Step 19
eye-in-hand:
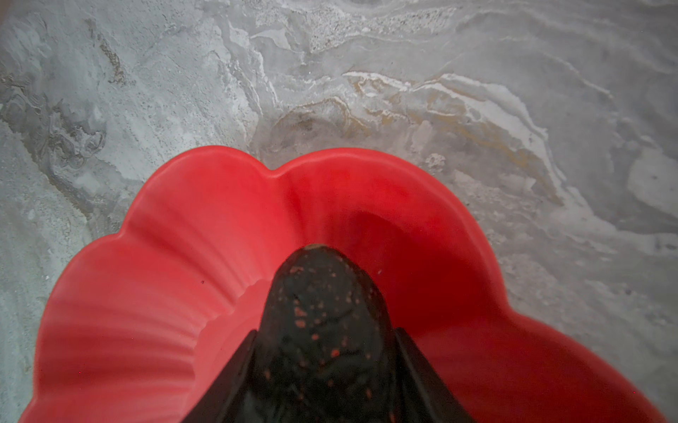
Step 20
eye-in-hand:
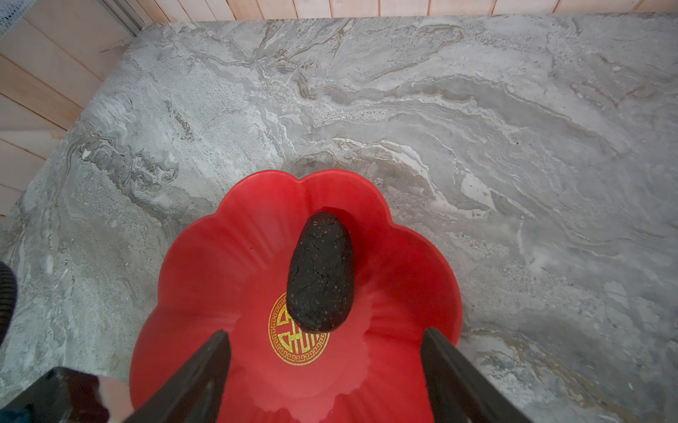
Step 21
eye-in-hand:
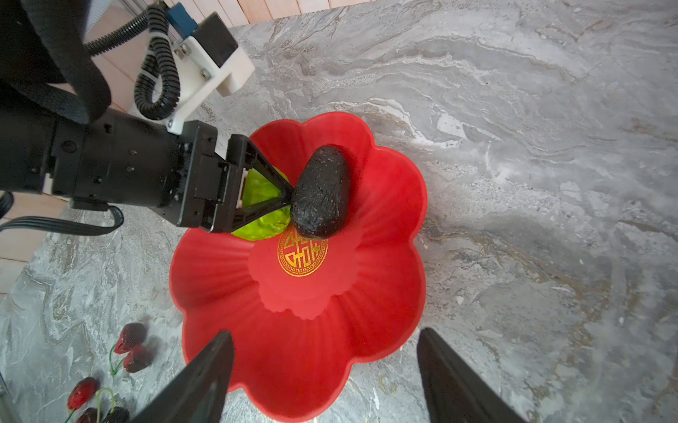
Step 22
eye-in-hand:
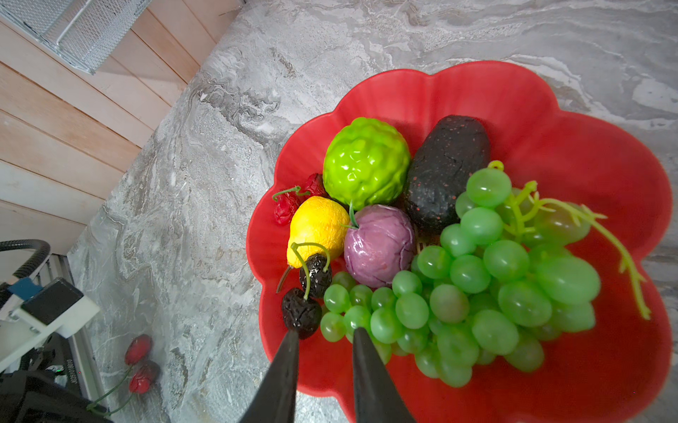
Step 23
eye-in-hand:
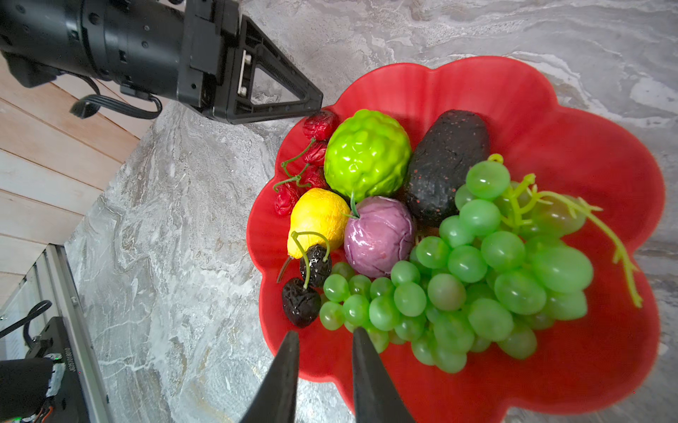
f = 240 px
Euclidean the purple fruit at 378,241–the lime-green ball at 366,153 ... 5.8 centimetres.
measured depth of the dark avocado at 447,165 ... 15.5 centimetres.
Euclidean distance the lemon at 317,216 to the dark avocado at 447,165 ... 9.8 centimetres.
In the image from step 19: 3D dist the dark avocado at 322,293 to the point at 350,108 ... 11.0 centimetres.
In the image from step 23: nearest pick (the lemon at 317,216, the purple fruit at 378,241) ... The purple fruit.
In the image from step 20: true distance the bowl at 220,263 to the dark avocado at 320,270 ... 12.0 centimetres.
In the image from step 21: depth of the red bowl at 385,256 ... 20.3 centimetres.
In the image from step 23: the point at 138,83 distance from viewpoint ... 16.1 centimetres.
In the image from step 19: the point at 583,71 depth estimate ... 11.2 centimetres.
